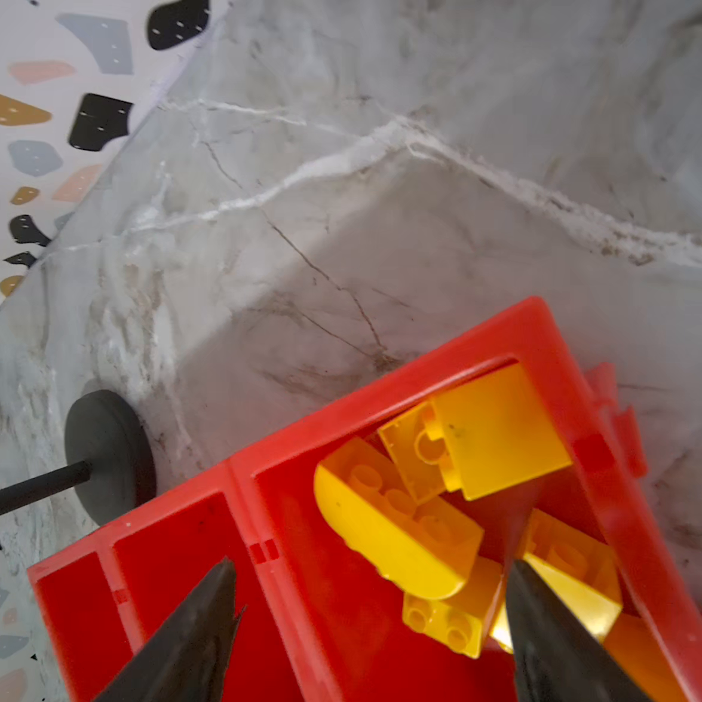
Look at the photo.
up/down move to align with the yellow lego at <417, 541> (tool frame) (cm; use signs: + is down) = 4
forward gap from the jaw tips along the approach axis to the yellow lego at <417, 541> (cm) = 4
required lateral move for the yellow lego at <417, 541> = right
